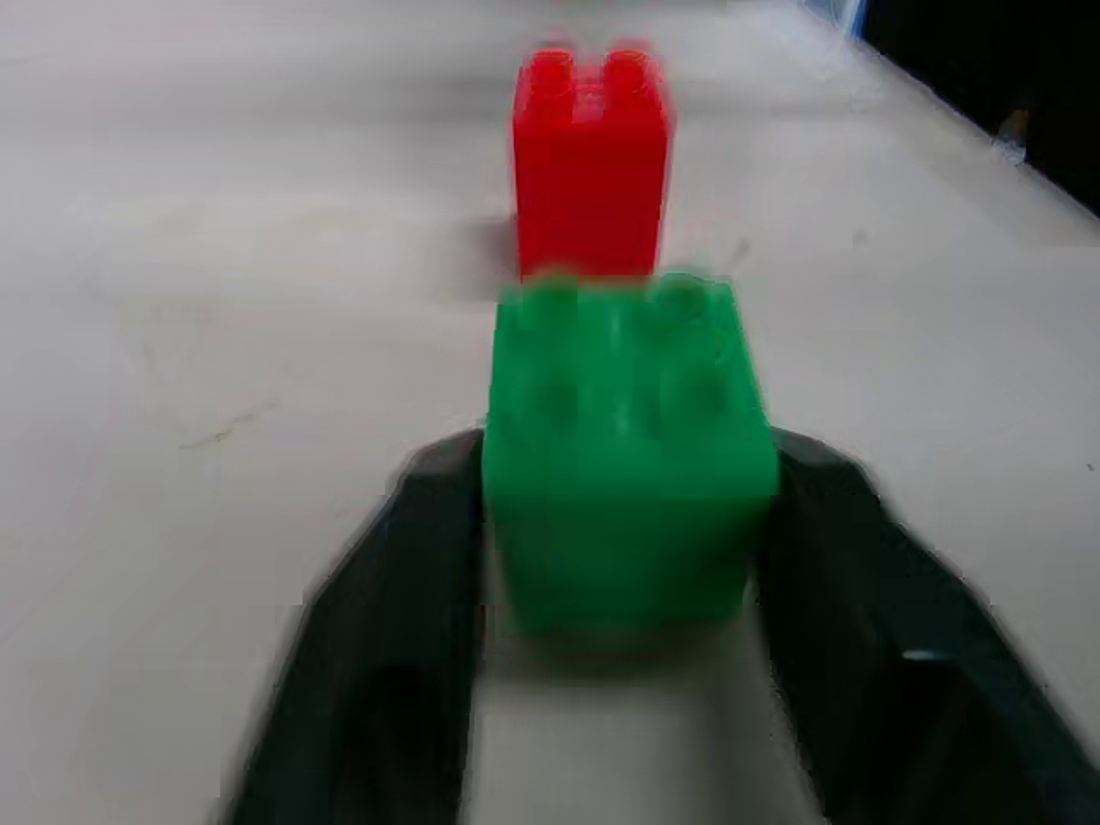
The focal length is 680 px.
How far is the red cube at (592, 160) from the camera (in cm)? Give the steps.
True size ≈ 3.0 cm
Opposite edges: (513, 162), (669, 160)
Apparent size = √((669 - 513)² + (162 - 160)²) = 156 px
Depth = focal length × true size / apparent size = 680 × 3.0 / 156 = 13.1 cm
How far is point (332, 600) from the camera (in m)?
0.066
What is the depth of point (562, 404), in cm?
8.0
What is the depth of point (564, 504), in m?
0.075
